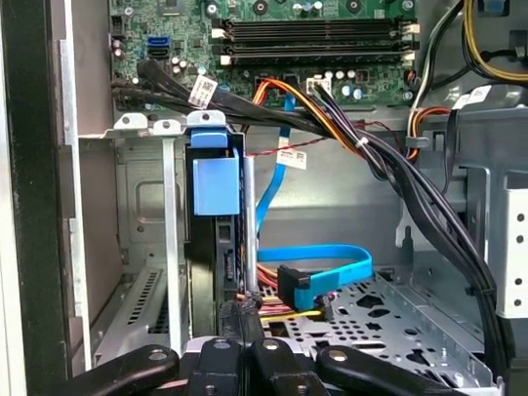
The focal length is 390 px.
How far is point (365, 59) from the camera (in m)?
0.29
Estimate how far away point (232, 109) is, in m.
0.25
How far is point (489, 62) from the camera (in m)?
0.32
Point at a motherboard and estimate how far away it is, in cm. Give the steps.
Position in the image: (236, 6)
Edges: (110, 18), (414, 18)
Span in the image = 414 − 110 = 304 px
Real span ≈ 24.0 cm
Depth = focal length × real span ÷ span in the image = 390 × 24.0 ÷ 304 = 30.8 cm
